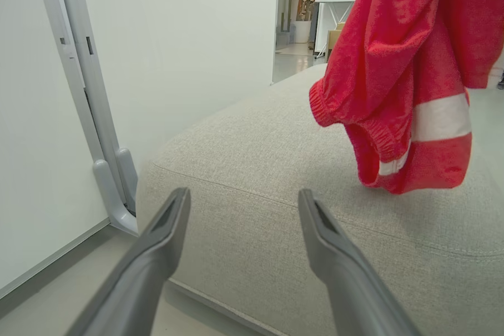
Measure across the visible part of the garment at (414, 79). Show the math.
True span ≈ 12.1 cm
Edges: (332, 51), (469, 98)
Apparent span = √((469 - 332)² + (98 - 51)²) = 145 px
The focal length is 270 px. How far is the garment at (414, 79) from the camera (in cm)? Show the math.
Distance from the camera = focal length × true span / apparent span = 270 × 12.1 / 145 = 22.5 cm
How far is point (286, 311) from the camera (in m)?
0.373
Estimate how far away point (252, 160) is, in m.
0.395
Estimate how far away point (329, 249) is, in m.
0.080
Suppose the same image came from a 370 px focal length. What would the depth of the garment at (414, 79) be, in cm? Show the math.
Distance from the camera = focal length × true span / apparent span = 370 × 12.1 / 145 = 30.9 cm
